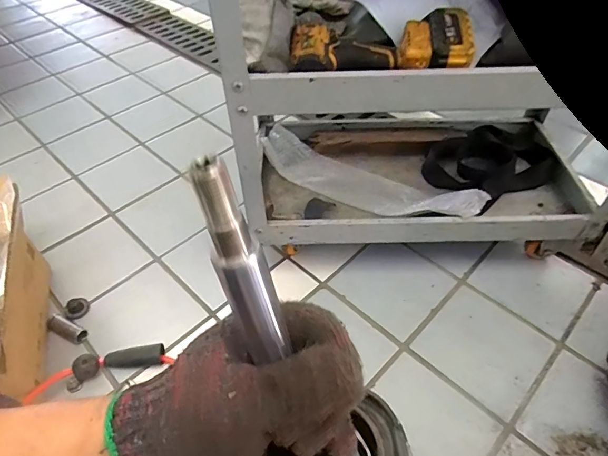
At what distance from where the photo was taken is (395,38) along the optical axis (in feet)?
2.250

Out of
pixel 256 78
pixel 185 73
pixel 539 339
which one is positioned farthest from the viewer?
pixel 185 73

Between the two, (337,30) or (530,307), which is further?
(530,307)

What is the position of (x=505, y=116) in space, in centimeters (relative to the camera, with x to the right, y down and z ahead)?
(52.3, -29.1, 108.9)

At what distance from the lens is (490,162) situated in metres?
1.002

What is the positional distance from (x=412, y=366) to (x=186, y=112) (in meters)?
1.035

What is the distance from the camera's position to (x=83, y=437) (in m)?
0.223

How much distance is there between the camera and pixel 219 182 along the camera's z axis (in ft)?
0.489

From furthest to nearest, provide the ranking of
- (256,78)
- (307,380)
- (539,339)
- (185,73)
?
(185,73)
(539,339)
(256,78)
(307,380)

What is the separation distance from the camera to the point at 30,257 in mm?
855

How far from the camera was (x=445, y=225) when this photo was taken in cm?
83.5

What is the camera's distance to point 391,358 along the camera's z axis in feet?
2.608

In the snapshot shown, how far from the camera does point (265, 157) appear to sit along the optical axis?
100.7cm

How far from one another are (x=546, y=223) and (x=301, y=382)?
80.9 centimetres

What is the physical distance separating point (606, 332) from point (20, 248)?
116.7 cm

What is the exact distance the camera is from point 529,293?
2.973ft

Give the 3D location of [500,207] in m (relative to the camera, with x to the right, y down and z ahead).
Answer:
(0.440, -0.045, 0.939)

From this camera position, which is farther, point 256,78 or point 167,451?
point 256,78

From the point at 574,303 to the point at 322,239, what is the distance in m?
0.552

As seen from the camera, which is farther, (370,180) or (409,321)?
(370,180)

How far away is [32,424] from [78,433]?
2.8 centimetres

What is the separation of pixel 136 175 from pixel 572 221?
3.481ft

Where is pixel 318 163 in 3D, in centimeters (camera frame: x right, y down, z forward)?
(3.6, -16.0, 104.1)
